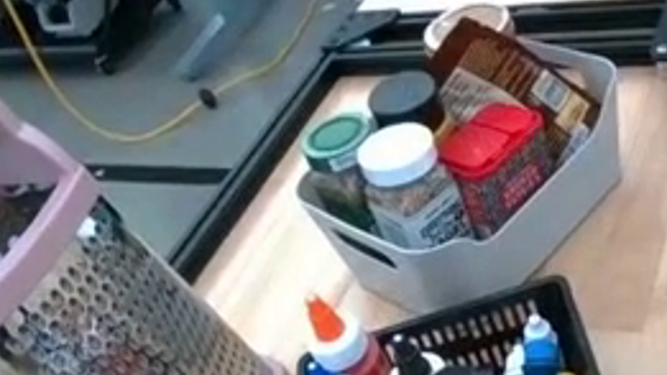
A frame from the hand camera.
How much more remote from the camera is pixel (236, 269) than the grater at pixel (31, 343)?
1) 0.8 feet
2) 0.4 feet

1

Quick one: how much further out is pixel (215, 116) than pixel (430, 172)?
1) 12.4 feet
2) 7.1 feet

2

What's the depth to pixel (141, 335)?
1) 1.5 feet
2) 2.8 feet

1

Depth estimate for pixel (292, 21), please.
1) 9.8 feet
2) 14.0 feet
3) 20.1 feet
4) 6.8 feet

1

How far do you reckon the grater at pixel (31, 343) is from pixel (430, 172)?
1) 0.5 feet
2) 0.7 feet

2

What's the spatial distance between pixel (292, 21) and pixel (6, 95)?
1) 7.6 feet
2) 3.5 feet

2

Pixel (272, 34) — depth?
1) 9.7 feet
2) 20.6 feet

1

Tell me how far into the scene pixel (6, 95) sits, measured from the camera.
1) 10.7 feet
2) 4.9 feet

1

